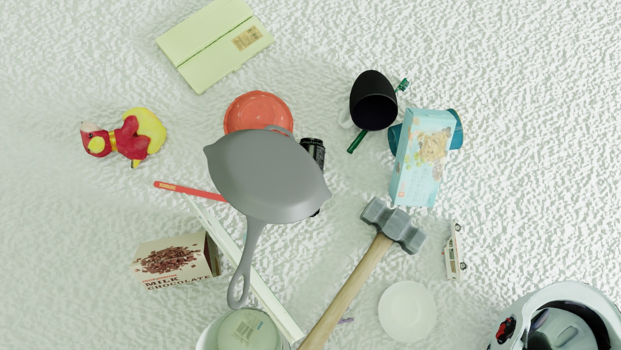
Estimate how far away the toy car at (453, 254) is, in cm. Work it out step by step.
Edge pixels: (451, 220), (460, 281)
True size ~ 11.3 cm
Apparent size = sqrt((460 - 451)**2 + (281 - 220)**2) = 62 px
Focal length ~ 450 px
Depth = focal length * true size / apparent size = 450 * 11.3 / 62 = 82.0 cm
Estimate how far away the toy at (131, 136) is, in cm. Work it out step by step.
Edge pixels: (81, 137), (166, 137)
True size ~ 14.9 cm
Apparent size = 166 - 81 = 85 px
Depth = focal length * true size / apparent size = 450 * 14.9 / 85 = 78.9 cm
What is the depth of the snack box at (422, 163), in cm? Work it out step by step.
Edge pixels: (433, 109), (410, 206)
True size ~ 17.5 cm
Apparent size = sqrt((433 - 410)**2 + (206 - 109)**2) = 100 px
Depth = focal length * true size / apparent size = 450 * 17.5 / 100 = 78.8 cm
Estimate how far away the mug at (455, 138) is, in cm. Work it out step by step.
Edge pixels: (387, 136), (462, 128)
True size ~ 14.0 cm
Apparent size = sqrt((462 - 387)**2 + (136 - 128)**2) = 75 px
Depth = focal length * true size / apparent size = 450 * 14.0 / 75 = 84.0 cm
